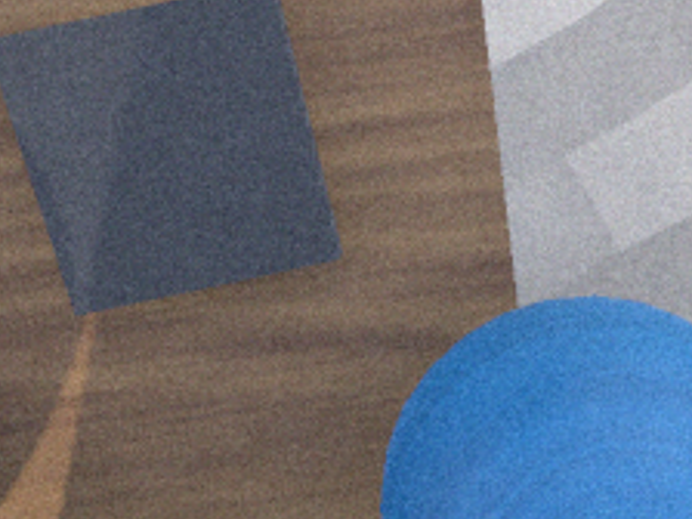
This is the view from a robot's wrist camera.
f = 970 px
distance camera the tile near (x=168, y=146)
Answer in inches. 6.8
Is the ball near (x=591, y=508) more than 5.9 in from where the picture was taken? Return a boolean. false
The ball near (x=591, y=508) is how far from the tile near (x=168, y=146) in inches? 3.7
